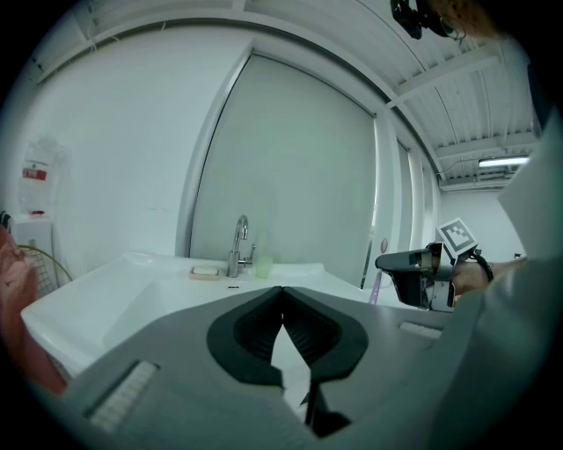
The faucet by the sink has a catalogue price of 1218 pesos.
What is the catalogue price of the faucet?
The faucet's catalogue price is 1218 pesos.
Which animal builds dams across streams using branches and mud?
The beaver
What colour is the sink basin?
White
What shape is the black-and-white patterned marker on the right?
Square
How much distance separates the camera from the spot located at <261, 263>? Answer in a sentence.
The spot located at <261, 263> has a depth from the camera of 55.8cm.
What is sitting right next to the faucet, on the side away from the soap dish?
A pale green bottle
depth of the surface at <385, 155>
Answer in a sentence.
Relative to the camera, the surface at <385, 155> sits at a depth of 111.6cm.
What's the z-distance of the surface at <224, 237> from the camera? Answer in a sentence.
The camera is separated from the surface at <224, 237> by 68.5cm.
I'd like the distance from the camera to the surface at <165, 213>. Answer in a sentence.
The surface at <165, 213> lies at roughly 44.6cm from the camera.
